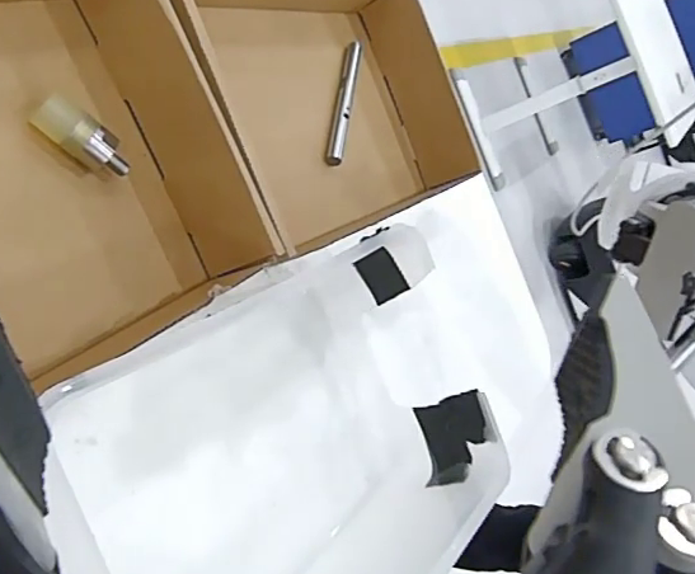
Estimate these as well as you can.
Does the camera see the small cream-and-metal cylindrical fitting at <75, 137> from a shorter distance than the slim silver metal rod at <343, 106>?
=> Yes.
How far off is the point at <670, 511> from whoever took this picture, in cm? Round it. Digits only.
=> 8
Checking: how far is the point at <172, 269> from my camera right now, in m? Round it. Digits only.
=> 0.37
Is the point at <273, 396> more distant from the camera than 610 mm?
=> No.
